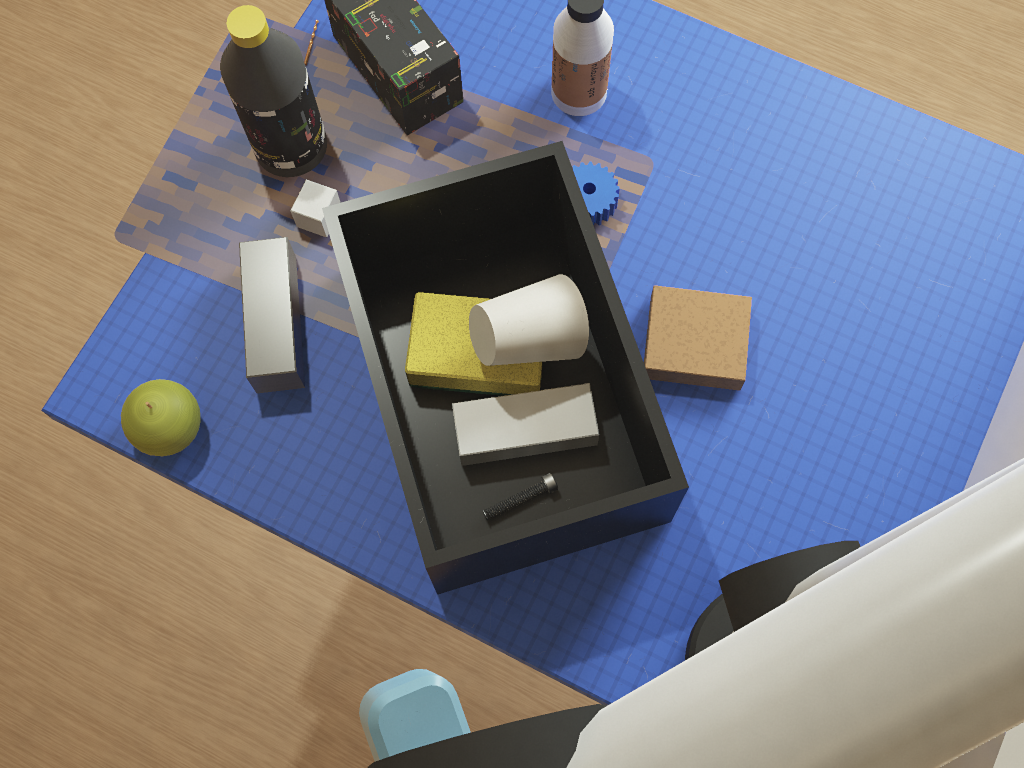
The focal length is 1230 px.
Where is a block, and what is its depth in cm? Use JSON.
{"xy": [525, 424], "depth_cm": 100.0}
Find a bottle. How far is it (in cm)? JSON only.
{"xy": [272, 95], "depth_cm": 99.0}
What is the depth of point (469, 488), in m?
1.016
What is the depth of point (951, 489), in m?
1.014
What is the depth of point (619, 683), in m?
0.968
